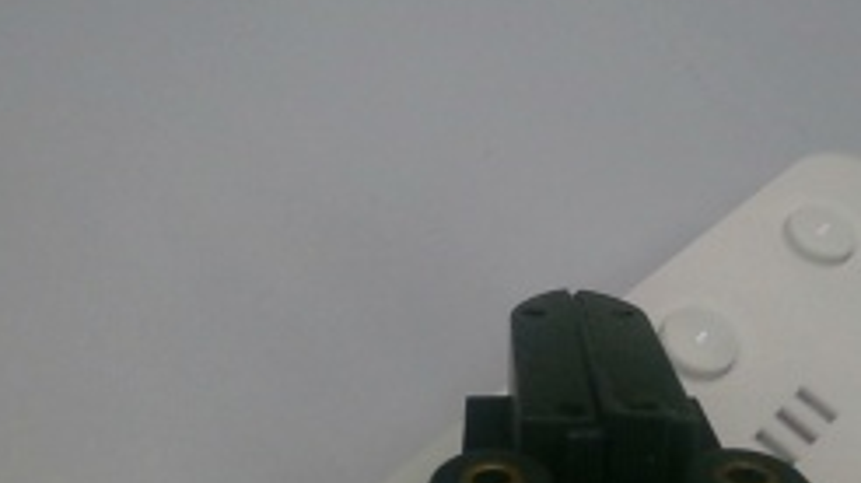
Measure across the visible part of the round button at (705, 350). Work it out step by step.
True size ≈ 1.5 cm
Endpoints: (684, 308), (718, 377)
Size in the image = √((718 − 684)² + (377 − 308)²) = 77 px
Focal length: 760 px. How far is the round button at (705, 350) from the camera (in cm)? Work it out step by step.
Depth = focal length × true size ÷ size in the image = 760 × 1.5 ÷ 77 = 14.8 cm
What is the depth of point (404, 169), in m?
0.206
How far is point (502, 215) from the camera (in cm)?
19.9
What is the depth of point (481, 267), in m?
0.188
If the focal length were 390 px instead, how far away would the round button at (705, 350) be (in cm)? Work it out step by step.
Depth = focal length × true size ÷ size in the image = 390 × 1.5 ÷ 77 = 7.6 cm
